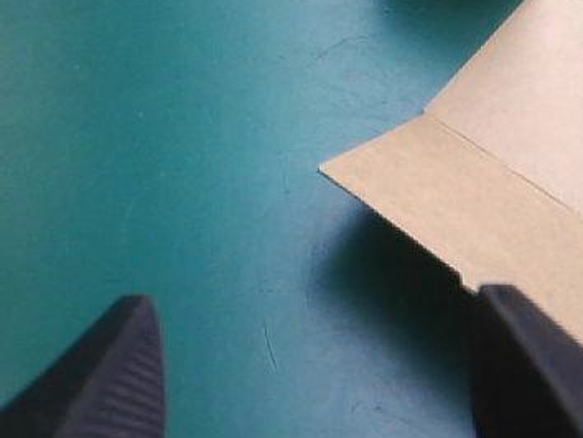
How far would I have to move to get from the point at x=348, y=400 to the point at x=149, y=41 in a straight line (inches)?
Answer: Roughly 7.2 inches.
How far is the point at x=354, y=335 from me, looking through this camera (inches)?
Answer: Roughly 12.6 inches.
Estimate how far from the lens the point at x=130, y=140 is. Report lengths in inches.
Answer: Roughly 13.8 inches.
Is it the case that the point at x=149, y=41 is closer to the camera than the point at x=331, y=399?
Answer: No.
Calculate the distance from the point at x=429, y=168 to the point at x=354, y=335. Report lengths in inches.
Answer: Roughly 2.8 inches.
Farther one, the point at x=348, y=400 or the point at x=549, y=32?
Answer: The point at x=549, y=32.
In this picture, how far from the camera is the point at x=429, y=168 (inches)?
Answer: Roughly 12.5 inches.
